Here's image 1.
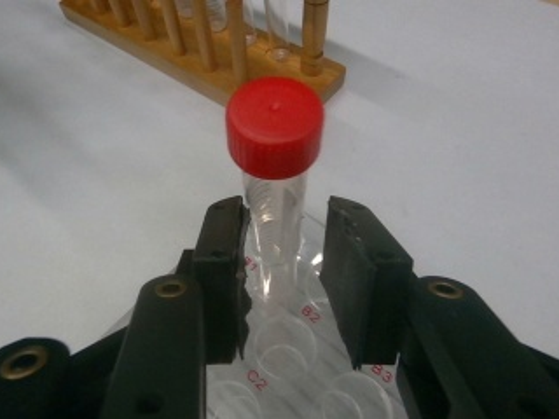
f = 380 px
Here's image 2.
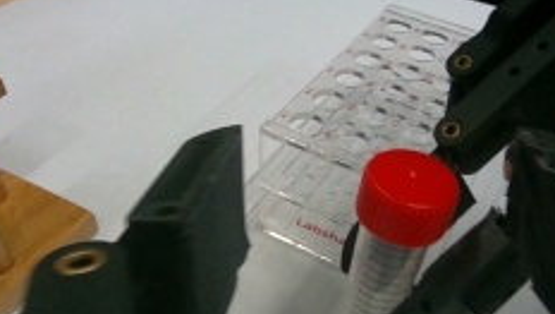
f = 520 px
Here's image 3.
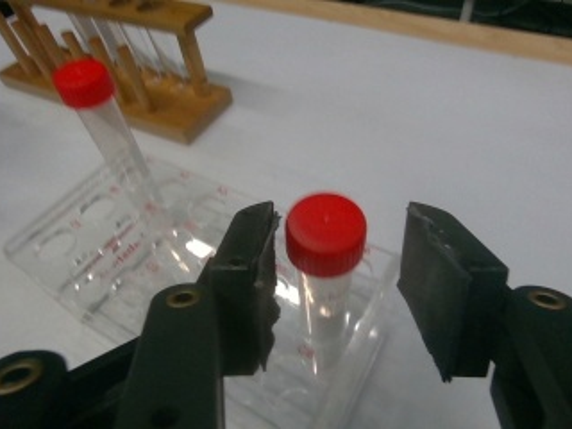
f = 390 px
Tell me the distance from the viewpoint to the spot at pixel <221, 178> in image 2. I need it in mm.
87 millimeters from the camera.
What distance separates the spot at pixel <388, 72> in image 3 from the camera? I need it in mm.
Around 367 millimeters.
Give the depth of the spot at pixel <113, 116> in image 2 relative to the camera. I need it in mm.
Approximately 358 millimeters.
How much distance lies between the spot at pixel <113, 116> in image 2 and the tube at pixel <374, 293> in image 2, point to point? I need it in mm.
The distance is about 272 millimeters.
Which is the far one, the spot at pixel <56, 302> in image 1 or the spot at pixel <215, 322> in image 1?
It would be the spot at pixel <56, 302> in image 1.
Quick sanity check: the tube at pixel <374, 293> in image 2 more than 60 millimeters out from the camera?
Yep
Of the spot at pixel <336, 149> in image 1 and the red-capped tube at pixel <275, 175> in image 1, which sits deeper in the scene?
The spot at pixel <336, 149> in image 1 is farther.
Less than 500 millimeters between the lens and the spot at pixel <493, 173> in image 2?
Yep
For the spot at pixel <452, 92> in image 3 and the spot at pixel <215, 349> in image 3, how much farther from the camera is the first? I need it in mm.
Something like 280 millimeters.
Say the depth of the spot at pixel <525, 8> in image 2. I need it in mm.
The depth is 141 millimeters.
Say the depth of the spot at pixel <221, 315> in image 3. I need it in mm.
Approximately 74 millimeters.
